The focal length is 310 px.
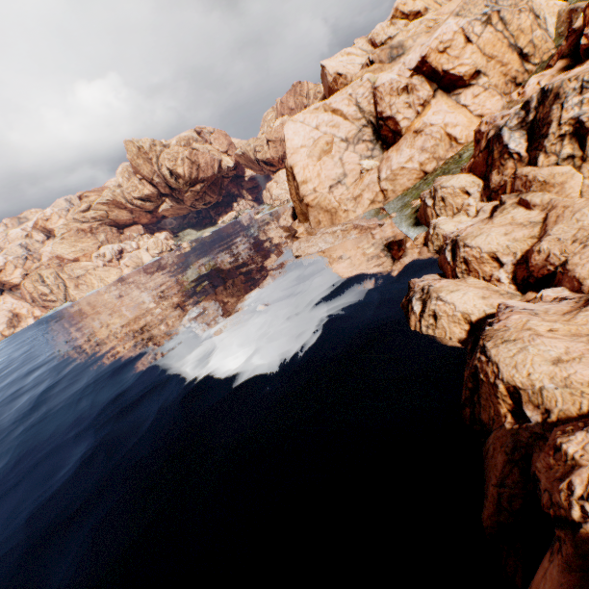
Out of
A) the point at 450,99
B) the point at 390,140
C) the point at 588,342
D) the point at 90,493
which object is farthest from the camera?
the point at 390,140

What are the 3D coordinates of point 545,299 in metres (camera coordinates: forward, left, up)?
(14.49, -11.70, -0.26)

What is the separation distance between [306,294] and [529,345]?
22.5m

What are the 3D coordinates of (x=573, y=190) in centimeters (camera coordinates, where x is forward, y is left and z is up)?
(2027, -1810, 676)

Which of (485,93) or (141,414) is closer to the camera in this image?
(141,414)

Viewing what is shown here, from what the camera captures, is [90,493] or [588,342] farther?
[90,493]

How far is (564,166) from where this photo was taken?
68.0 ft

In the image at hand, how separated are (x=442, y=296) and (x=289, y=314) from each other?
47.5 ft

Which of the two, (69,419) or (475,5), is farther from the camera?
(475,5)

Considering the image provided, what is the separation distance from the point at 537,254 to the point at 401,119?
4581 centimetres

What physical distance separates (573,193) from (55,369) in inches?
2441

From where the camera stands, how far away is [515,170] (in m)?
23.5

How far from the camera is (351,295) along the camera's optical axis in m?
27.2

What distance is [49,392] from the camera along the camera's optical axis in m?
37.5

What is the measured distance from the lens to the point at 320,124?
196ft

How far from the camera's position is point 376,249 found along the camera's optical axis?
34.6 metres

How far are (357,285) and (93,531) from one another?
24.5 meters

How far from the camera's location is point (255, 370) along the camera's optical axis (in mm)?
22898

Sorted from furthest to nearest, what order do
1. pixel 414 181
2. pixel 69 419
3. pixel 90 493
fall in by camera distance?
pixel 414 181 > pixel 69 419 > pixel 90 493

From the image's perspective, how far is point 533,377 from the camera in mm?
9271

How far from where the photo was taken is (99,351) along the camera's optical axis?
44.1 metres

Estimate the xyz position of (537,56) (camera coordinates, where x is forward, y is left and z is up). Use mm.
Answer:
(48450, -37603, 36823)

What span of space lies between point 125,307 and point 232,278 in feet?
102
